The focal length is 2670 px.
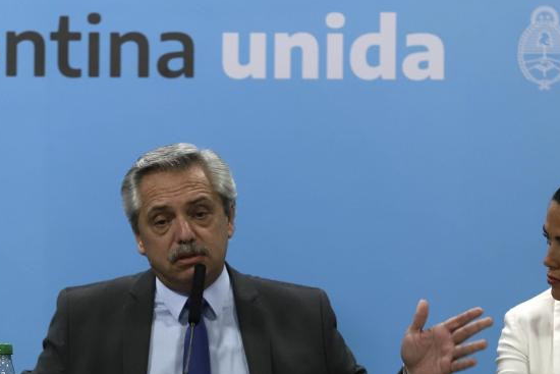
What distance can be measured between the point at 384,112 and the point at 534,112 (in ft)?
1.47

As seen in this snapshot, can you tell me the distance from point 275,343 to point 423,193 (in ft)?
5.11

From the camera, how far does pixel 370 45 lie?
8031 millimetres

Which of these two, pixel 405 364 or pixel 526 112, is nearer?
pixel 405 364

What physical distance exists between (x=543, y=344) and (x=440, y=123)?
153 centimetres

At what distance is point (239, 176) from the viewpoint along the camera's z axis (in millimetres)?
8024

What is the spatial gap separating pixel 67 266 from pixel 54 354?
1.40 m

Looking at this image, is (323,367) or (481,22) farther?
(481,22)

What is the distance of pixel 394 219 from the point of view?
26.4ft

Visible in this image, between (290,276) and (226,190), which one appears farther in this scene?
(290,276)

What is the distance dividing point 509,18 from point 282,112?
2.41 feet

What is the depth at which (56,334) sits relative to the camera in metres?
6.73

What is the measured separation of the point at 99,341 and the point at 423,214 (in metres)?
1.71

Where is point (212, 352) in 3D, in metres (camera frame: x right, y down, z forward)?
(-0.17, 0.41, 6.57)

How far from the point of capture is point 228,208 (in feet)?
21.9

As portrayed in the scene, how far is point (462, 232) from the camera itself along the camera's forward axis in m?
8.02

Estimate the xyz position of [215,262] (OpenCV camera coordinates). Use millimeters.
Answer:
(-160, 186, 6584)

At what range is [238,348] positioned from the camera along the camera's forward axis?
659 centimetres

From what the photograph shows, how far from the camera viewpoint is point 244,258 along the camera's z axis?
316 inches

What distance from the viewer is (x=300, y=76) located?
8039mm

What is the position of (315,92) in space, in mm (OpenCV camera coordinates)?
(106, -286, 8049)
